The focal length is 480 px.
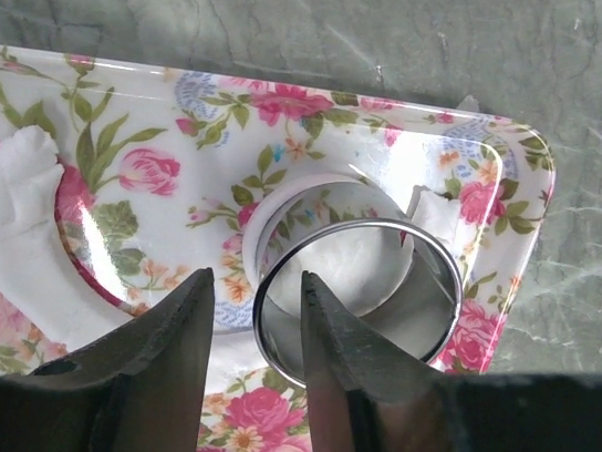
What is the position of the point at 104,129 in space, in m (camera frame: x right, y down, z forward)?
(-0.063, -0.031, 0.149)

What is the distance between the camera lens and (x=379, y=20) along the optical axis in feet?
0.490

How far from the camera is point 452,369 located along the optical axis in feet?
0.658

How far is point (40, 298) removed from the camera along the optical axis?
15.5 cm

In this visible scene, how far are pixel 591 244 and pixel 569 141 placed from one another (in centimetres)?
4.6

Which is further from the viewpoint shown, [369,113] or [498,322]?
[498,322]

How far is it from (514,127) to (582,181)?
0.167ft

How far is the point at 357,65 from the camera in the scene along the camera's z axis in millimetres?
154

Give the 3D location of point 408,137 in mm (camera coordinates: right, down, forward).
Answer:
(36, -30, 164)

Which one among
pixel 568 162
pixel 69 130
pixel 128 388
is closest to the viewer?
pixel 128 388

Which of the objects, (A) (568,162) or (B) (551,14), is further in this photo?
(A) (568,162)

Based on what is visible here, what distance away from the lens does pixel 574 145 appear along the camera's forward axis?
0.579ft

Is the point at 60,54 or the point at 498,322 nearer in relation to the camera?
the point at 60,54

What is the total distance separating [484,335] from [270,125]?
114 millimetres

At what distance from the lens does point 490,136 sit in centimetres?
16.2

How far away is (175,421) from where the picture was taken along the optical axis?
86 mm

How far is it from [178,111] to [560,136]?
13.4 cm

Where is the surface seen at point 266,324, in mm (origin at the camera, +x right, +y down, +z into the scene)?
(-10, 29, 141)

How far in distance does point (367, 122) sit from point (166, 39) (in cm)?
6.8

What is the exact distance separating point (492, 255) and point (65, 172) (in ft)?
0.503

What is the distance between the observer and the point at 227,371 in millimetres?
177

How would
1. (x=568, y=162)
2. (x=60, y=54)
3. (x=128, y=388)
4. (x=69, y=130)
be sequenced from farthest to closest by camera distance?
(x=568, y=162), (x=69, y=130), (x=60, y=54), (x=128, y=388)

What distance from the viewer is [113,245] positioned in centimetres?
16.2
